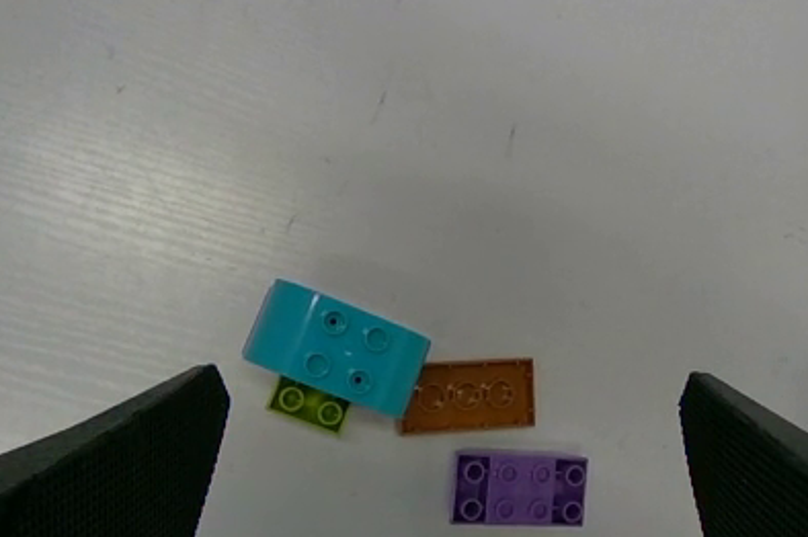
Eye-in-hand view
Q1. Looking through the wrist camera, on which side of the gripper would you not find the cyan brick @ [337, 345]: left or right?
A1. Right.

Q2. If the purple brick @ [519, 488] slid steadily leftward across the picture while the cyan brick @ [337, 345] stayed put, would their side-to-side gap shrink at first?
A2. Yes.

